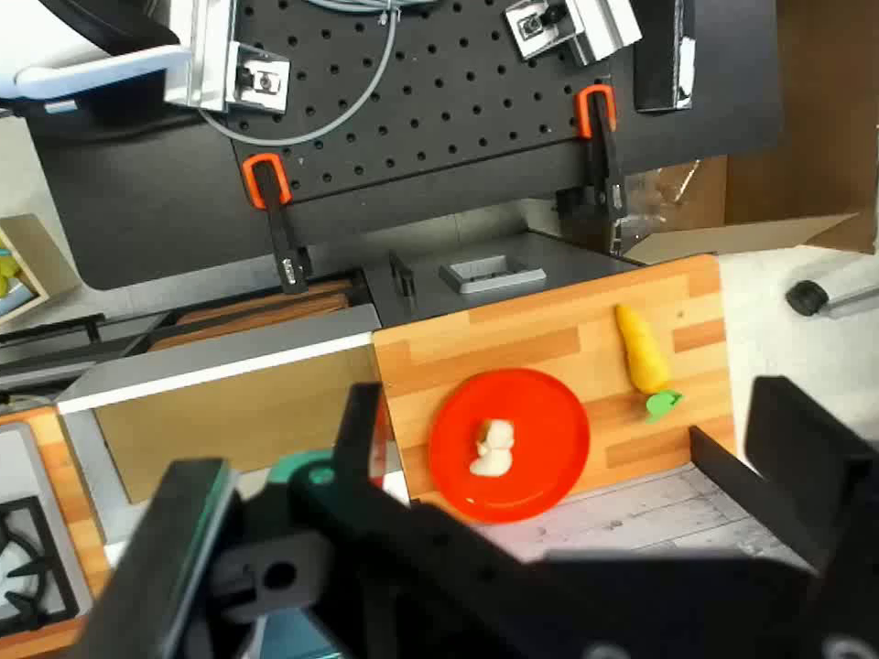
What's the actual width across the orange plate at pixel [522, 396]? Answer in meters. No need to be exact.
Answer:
0.18
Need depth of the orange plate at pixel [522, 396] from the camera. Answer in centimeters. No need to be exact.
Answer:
75
